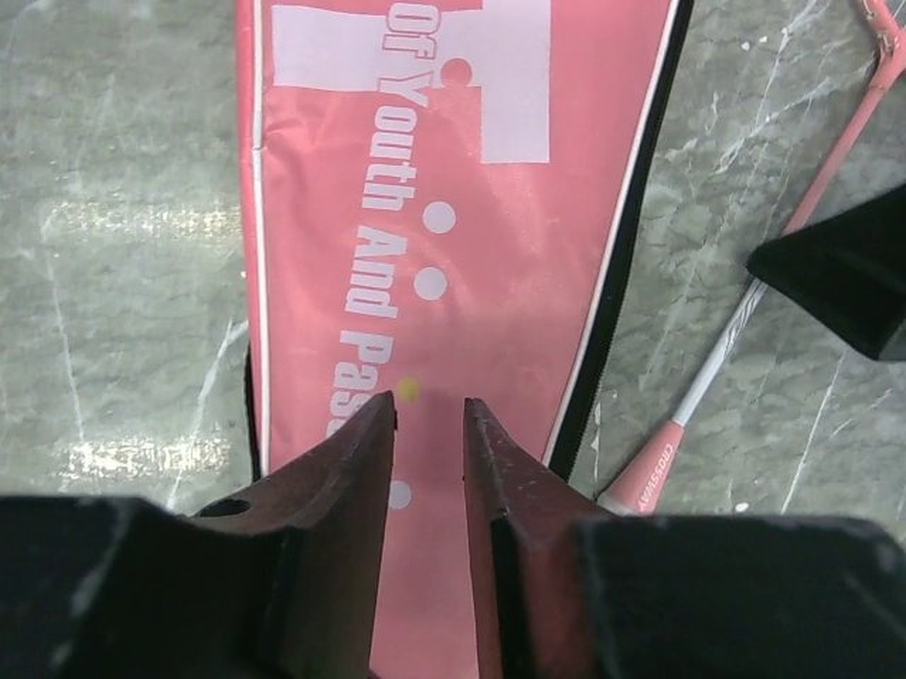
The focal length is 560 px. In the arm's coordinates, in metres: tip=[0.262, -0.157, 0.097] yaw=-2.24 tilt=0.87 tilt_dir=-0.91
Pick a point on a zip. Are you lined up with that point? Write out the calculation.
Zip: at (576, 418)
Spot straight below the gripper: (397, 387)
Gap right in the picture ≈ 0.071 m
Gap up in the picture ≈ -0.014 m
Picture right, in the arm's axes = (cos(yaw), sin(yaw)) = (cos(-2.24), sin(-2.24)) = (-0.620, -0.784)
Picture up, in the arm's axes = (-sin(yaw), cos(yaw)) = (0.784, -0.620)
Move = gap right * picture right + gap up * picture up = 0.071 * (-0.620, -0.784) + (-0.014) * (0.784, -0.620) = (-0.055, -0.047) m
Goal = tip + move = (0.262, -0.157) + (-0.055, -0.047) = (0.207, -0.204) m
Length of the move = sqrt((-0.055)^2 + (-0.047)^2) = 0.072 m
Lined up (within 0.02 m)? 0.072 >= 0.02, so no
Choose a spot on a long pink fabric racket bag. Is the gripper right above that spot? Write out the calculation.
Long pink fabric racket bag: at (445, 159)
Spot straight below the gripper: (397, 387)
Gap right in the picture ≈ 0.017 m
Gap up in the picture ≈ 0.082 m
Picture right, in the arm's axes = (cos(yaw), sin(yaw)) = (cos(-2.24), sin(-2.24)) = (-0.620, -0.784)
Picture up, in the arm's axes = (-sin(yaw), cos(yaw)) = (0.784, -0.620)
Move = gap right * picture right + gap up * picture up = 0.017 * (-0.620, -0.784) + 0.082 * (0.784, -0.620) = (0.054, -0.064) m
Goal = tip + move = (0.262, -0.157) + (0.054, -0.064) = (0.316, -0.221) m
Length of the move = sqrt(0.054^2 + (-0.064)^2) = 0.084 m
Lined up (within 0.02 m)? 0.084 >= 0.02, so no
